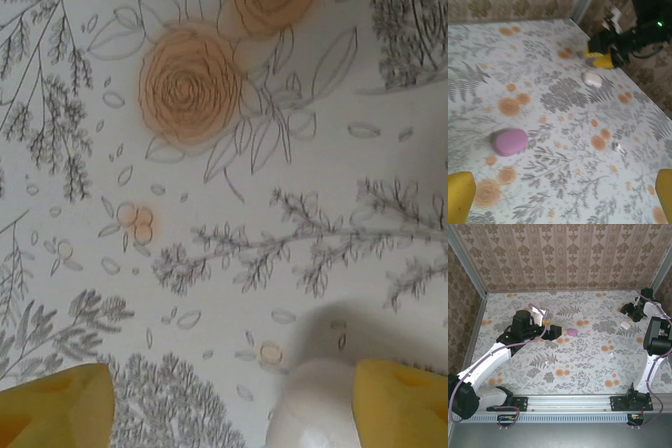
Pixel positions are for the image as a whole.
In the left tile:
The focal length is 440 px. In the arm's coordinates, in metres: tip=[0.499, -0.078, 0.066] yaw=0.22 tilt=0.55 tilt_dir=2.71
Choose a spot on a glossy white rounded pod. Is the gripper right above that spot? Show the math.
Glossy white rounded pod: pixel (313, 428)
Spot straight below the gripper: (301, 311)
Offset right in the picture ≈ 0.010 m
Offset up in the picture ≈ -0.025 m
Picture right, in the arm's axes = (cos(yaw), sin(yaw)) = (cos(0.22), sin(0.22)) = (0.976, 0.218)
Picture up, in the arm's axes = (-sin(yaw), cos(yaw)) = (-0.218, 0.976)
Move = offset right * picture right + offset up * picture up = 0.010 * (0.976, 0.218) + (-0.025) * (-0.218, 0.976) = (0.015, -0.022) m
New position = tip + move = (0.499, -0.078) + (0.015, -0.022) = (0.514, -0.100) m
Length of the move = sqrt(0.015^2 + (-0.022)^2) = 0.027 m
Lined up (within 0.02 m)? 0.027 >= 0.02, so no
